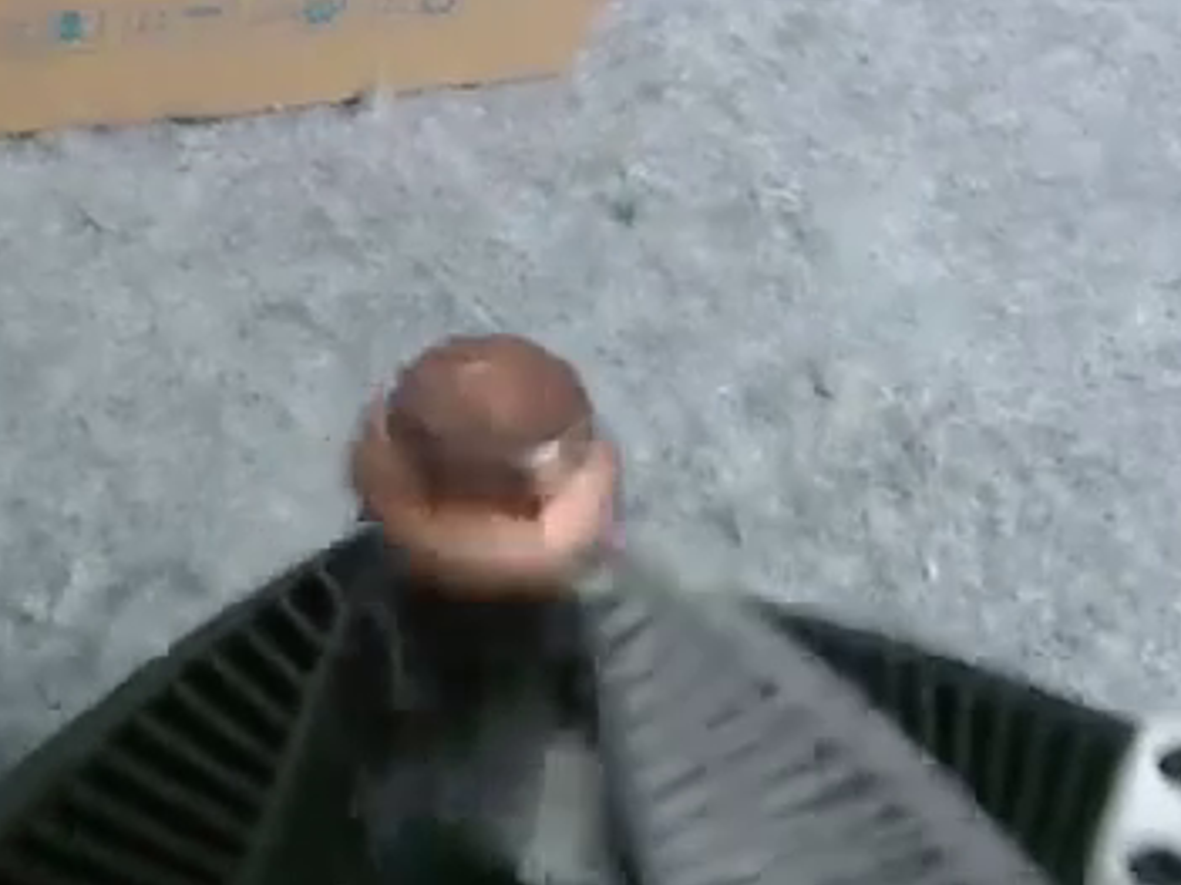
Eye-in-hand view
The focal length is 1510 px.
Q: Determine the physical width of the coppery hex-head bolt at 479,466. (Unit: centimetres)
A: 2.1cm.
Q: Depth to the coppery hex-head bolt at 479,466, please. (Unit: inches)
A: 4.7in.
